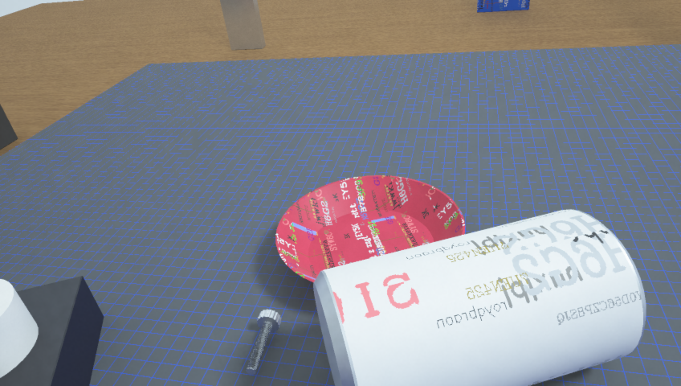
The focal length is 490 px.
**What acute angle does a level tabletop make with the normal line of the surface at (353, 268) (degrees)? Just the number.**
68

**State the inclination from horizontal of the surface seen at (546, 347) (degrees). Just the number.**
73

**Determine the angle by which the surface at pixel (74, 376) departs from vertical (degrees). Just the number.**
0

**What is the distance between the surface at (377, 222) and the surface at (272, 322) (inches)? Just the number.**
3.9

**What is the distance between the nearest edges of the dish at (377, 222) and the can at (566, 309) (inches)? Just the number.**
0.2

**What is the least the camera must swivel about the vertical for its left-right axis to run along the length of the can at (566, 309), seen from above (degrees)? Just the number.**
14

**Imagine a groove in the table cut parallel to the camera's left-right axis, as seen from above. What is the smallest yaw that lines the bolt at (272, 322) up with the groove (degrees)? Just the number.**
81

